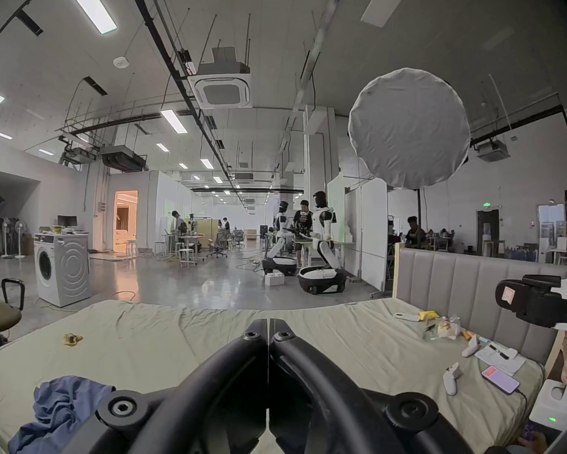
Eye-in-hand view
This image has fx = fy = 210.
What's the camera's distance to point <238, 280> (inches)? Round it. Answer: approx. 153 inches
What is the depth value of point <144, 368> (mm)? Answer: approx. 484 millimetres
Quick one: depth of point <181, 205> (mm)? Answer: approx. 7141 millimetres
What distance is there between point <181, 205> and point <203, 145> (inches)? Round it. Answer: approx. 97 inches
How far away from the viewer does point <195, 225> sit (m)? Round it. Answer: approx. 6.43 metres
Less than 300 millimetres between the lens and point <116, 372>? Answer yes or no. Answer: no
